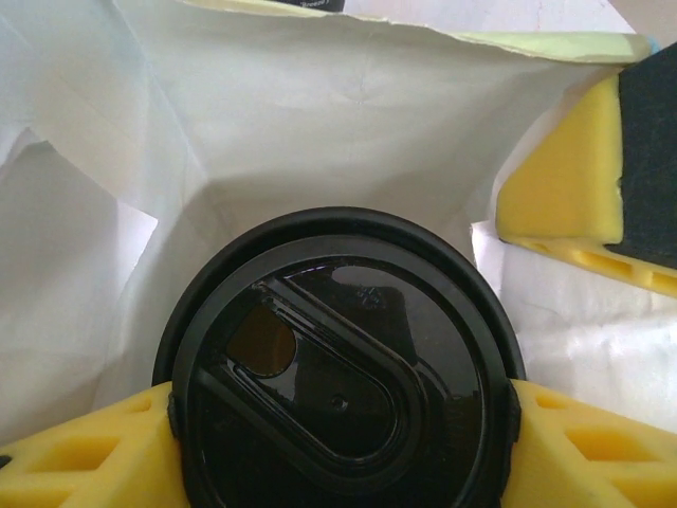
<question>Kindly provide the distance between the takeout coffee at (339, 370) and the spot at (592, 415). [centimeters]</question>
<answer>Approx. 5 centimeters.</answer>
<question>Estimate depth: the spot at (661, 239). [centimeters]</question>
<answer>Approx. 7 centimeters.</answer>
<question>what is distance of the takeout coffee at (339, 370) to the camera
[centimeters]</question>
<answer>Approx. 9 centimeters.</answer>
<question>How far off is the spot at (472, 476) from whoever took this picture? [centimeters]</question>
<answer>Approx. 8 centimeters.</answer>
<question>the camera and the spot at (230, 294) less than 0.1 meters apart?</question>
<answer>Yep.</answer>
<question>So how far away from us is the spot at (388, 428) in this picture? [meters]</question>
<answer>Approx. 0.08 meters.</answer>
